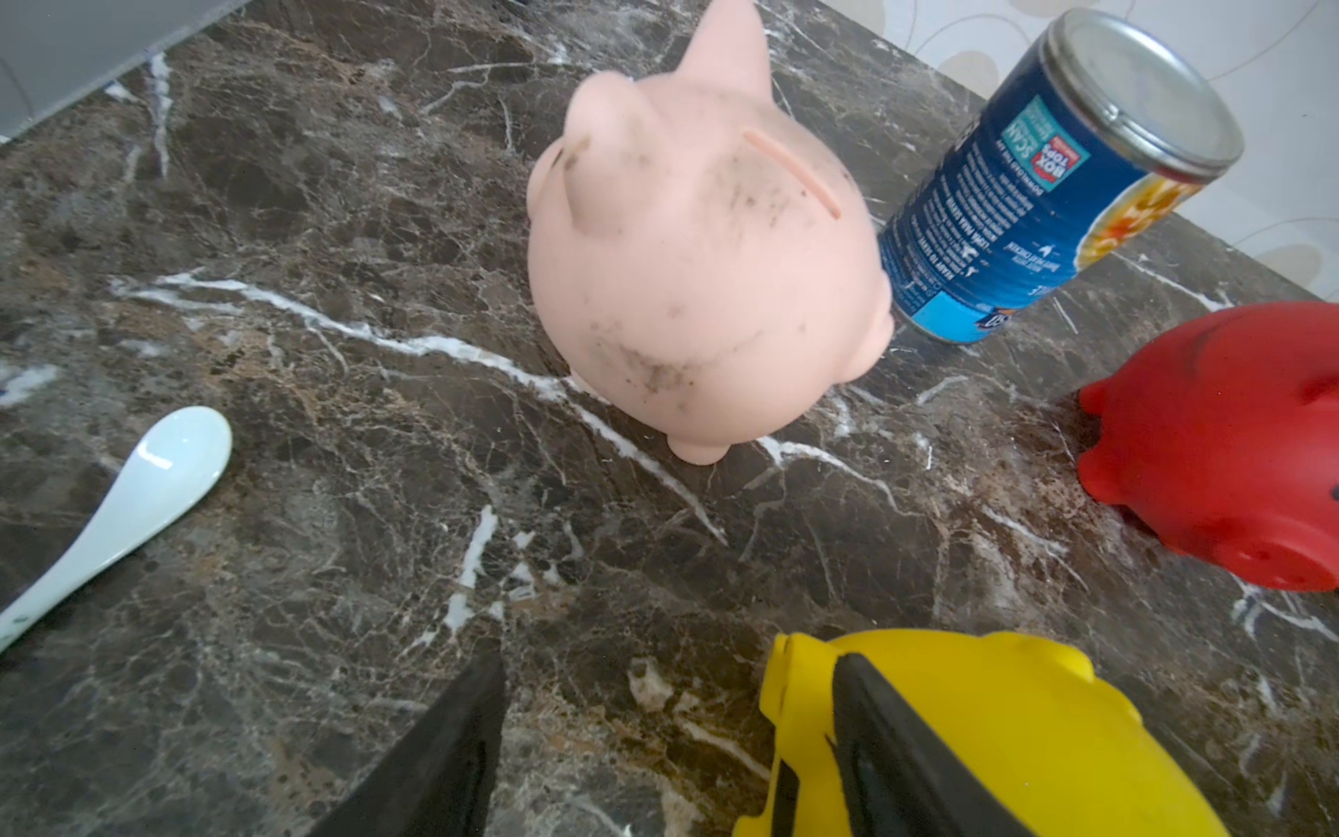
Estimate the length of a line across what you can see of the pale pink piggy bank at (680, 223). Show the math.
Real size ≈ 9.9 cm
Opposite edges: (595, 73), (793, 420)
Apparent size = √((793 - 595)² + (420 - 73)²) = 400 px
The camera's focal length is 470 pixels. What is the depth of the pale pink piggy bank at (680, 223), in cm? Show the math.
Distance = focal length · real size / apparent size = 470 · 9.9 / 400 = 11.6 cm
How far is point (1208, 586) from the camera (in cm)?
24.2
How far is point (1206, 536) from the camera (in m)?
0.197
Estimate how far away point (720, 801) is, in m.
0.152
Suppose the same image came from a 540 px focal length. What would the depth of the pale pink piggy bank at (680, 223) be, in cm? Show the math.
Distance = focal length · real size / apparent size = 540 · 9.9 / 400 = 13.4 cm
